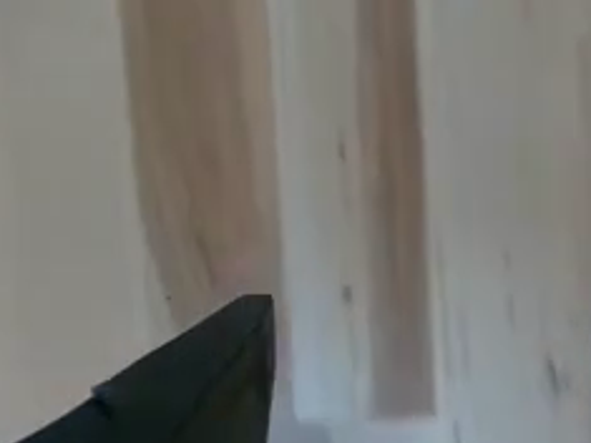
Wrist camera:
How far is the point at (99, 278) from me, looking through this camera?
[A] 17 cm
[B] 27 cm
B
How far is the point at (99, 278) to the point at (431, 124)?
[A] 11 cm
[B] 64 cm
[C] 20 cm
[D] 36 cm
A
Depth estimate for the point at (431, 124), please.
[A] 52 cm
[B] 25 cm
B
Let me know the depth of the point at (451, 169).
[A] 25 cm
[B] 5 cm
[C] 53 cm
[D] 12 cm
A
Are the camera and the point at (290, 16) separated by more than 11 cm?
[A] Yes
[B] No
A
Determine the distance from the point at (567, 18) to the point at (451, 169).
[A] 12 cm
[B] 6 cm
B
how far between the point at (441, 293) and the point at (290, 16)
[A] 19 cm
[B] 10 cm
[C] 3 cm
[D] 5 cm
B
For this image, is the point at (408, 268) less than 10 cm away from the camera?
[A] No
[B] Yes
A
